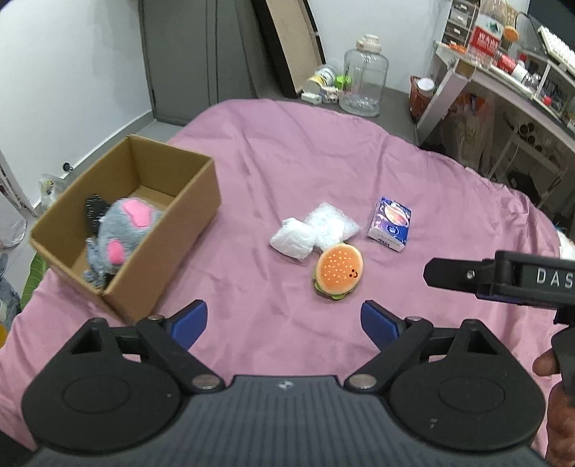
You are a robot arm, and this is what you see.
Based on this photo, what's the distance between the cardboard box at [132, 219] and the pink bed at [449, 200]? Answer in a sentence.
Measured point to point, the cardboard box at [132, 219] and the pink bed at [449, 200] are 0.459 m apart.
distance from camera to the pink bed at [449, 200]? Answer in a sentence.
The pink bed at [449, 200] has a depth from the camera of 0.387 m.
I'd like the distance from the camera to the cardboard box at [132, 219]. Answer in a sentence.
The camera sees the cardboard box at [132, 219] at a depth of 0.246 m.
